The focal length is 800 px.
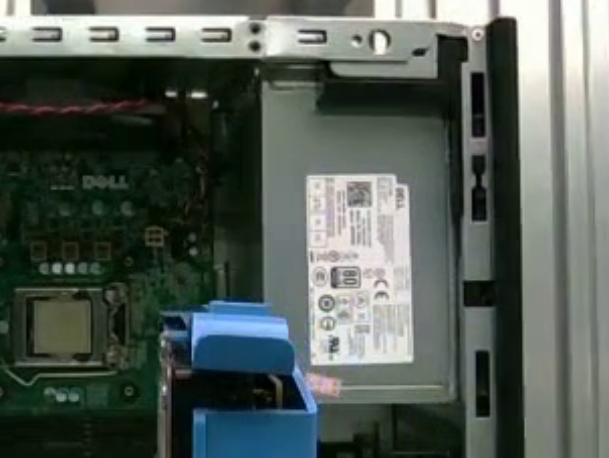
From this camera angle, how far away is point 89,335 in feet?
1.434

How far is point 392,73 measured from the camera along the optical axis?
328 mm

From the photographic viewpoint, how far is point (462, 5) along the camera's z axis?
523 millimetres

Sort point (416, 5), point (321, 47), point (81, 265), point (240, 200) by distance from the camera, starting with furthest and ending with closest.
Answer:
1. point (416, 5)
2. point (81, 265)
3. point (240, 200)
4. point (321, 47)

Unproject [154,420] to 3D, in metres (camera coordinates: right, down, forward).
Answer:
(-0.086, 0.110, 0.445)

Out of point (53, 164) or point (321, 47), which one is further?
point (53, 164)

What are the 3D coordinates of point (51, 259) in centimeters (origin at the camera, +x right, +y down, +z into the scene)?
(-14.4, 1.7, 44.1)

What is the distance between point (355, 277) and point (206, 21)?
4.66 inches

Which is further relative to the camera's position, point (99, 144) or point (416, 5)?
point (416, 5)

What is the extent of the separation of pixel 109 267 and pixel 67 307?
3.3 cm

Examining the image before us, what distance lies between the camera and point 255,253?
1.159ft

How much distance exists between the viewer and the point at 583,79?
534mm

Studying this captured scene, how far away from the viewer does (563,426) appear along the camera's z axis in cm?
51.5

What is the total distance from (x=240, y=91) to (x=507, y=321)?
160 mm

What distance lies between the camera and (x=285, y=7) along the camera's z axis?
0.493 metres

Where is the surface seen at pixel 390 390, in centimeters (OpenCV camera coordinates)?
(3.4, 6.6, 33.1)

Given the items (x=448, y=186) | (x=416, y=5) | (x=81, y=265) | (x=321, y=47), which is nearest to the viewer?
(x=321, y=47)

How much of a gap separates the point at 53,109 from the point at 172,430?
0.212 metres

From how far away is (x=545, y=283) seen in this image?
519 millimetres

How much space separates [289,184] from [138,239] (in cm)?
15.3

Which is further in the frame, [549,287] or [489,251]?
[549,287]

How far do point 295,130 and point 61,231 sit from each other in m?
0.180

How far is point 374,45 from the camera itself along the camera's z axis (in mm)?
328
